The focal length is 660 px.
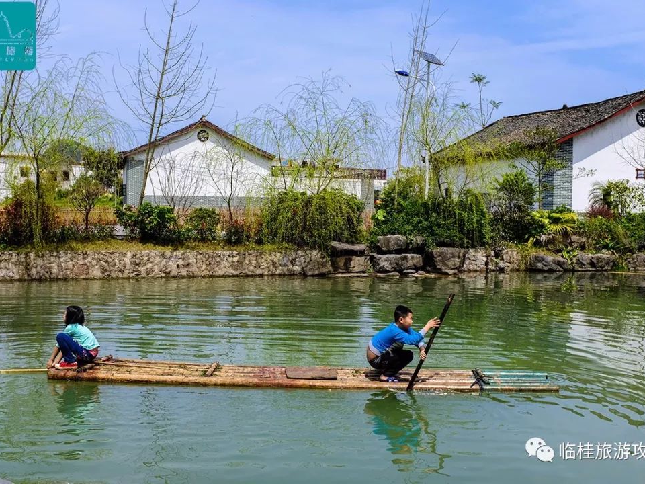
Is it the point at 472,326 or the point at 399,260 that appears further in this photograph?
the point at 399,260

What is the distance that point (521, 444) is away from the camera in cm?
646

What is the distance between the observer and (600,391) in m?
8.16

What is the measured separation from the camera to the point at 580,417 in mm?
7189

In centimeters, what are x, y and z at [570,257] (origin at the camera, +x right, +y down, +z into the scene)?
(917, 56, 2426)

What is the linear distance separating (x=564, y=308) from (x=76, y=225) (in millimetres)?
14870

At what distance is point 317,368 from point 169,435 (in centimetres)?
225

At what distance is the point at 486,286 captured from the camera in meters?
19.7

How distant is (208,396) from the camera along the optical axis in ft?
24.9

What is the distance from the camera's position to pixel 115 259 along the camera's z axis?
20.6 metres

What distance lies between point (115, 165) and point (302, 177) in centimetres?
922

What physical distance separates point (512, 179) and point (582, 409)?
1837 centimetres

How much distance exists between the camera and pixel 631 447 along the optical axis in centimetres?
639

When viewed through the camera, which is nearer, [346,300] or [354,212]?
[346,300]

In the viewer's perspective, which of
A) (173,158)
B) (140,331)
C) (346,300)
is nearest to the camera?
(140,331)

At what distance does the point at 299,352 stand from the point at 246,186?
1412cm

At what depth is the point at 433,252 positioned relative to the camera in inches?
909

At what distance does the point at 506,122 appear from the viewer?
3120cm

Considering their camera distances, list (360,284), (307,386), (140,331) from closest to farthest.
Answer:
1. (307,386)
2. (140,331)
3. (360,284)

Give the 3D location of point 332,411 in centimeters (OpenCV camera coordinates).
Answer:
(11, 186, 721)

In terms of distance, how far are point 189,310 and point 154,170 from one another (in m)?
17.7

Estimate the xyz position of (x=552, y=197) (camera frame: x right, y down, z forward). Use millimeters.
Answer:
(9349, -1815, 26681)

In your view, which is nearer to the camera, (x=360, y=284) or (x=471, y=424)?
(x=471, y=424)
